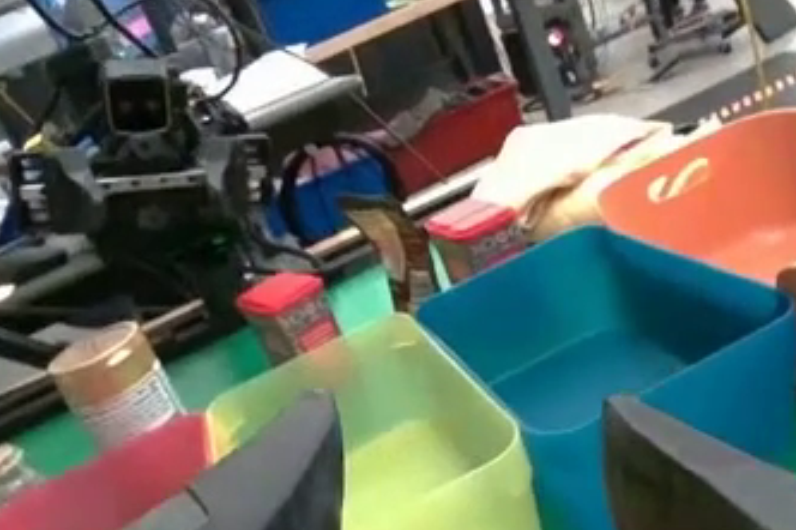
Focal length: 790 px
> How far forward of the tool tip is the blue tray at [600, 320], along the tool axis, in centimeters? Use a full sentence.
Along where the gripper points, the separation between its tips and the blue tray at [600, 320] is 35.1 cm.
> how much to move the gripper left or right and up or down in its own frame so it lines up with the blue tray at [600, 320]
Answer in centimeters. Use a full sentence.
It's 11.3 cm right and 12.9 cm down in the gripper's frame.
